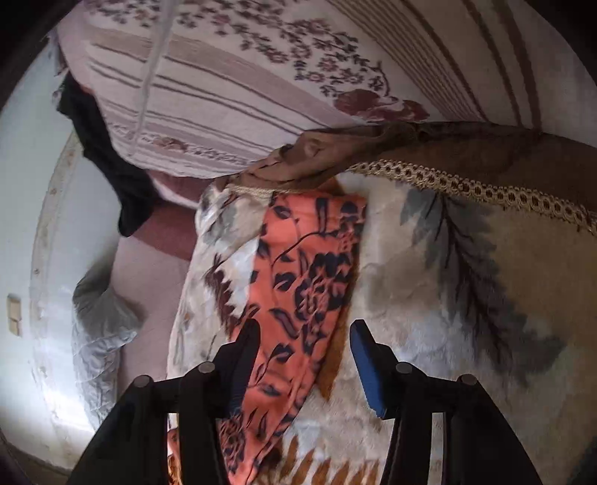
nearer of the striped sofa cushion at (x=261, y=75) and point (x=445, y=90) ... point (x=445, y=90)
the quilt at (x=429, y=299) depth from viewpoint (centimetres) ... 11.1
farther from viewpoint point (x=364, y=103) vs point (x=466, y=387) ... point (x=364, y=103)
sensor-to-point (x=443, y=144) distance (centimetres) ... 12.0
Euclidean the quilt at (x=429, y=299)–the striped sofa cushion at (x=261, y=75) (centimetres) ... 16.7
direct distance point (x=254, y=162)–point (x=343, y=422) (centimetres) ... 32.6
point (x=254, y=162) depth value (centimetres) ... 30.6
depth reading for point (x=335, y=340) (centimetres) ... 15.0
